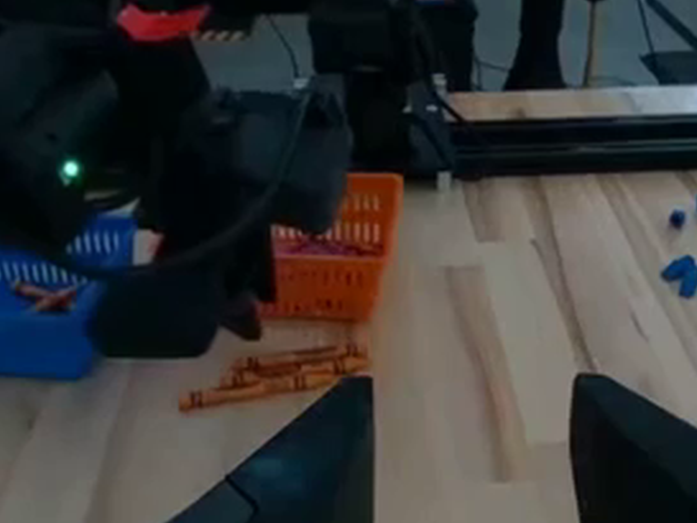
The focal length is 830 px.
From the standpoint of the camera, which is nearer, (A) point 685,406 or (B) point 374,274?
(A) point 685,406

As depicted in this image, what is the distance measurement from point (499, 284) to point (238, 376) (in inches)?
7.60

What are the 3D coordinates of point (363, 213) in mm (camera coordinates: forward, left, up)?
(577, -11, 33)

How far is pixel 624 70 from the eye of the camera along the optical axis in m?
3.053

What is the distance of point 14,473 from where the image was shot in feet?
1.471

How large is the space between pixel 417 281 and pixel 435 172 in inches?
5.49

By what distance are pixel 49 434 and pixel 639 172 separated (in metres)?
0.506

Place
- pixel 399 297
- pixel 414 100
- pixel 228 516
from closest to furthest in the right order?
pixel 228 516 → pixel 399 297 → pixel 414 100

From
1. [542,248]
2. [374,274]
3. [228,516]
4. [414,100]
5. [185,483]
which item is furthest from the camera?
[414,100]

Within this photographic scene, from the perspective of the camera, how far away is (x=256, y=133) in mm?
403

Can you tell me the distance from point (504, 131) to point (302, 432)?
27.02 inches

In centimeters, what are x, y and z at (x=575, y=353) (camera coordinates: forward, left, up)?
(51.2, -14.2, -5.7)

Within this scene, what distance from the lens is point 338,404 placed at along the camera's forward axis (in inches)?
3.78

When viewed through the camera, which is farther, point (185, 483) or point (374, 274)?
point (374, 274)

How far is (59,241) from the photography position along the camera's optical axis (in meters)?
0.322

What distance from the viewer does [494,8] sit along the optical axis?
11.155 feet

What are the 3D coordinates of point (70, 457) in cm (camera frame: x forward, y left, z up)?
(45.5, 15.0, -10.6)

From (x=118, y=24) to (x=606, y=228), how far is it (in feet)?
1.400

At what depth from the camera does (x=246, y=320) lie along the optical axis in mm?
462

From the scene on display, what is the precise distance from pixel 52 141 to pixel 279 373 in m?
0.230

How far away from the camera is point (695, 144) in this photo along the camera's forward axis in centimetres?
71.1

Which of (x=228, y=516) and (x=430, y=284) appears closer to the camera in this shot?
(x=228, y=516)

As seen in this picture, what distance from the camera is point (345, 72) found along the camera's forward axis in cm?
66.6
